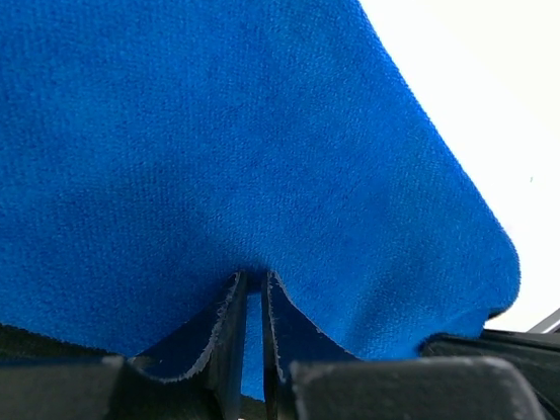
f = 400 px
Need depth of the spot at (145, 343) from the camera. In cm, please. roughly 8.2 centimeters
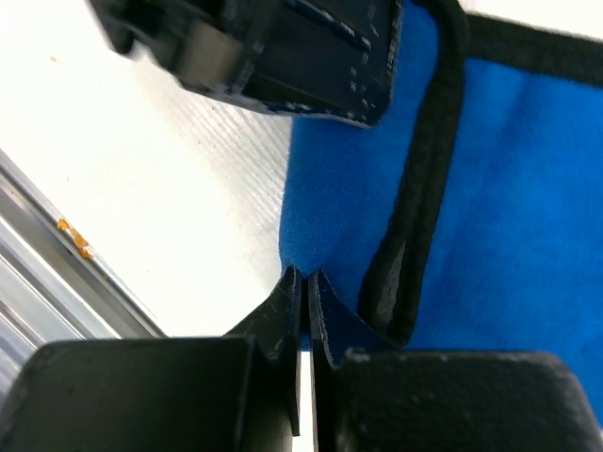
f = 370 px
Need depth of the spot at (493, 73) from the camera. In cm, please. roughly 13.9 centimeters
